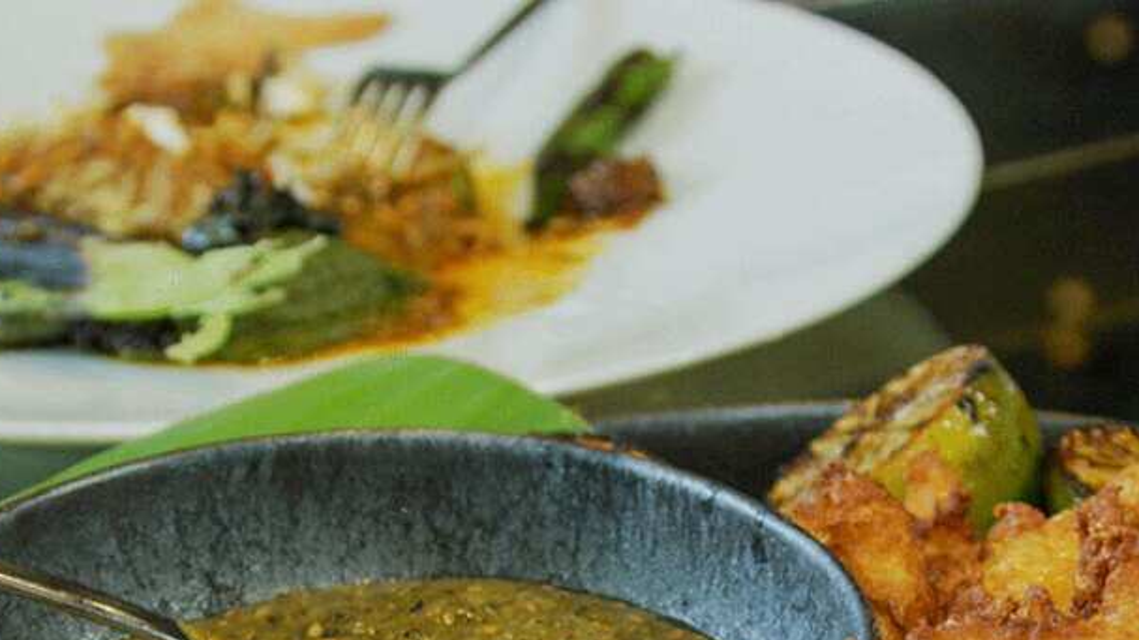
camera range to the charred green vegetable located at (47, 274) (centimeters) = 80.2
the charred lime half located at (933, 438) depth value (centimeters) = 57.7
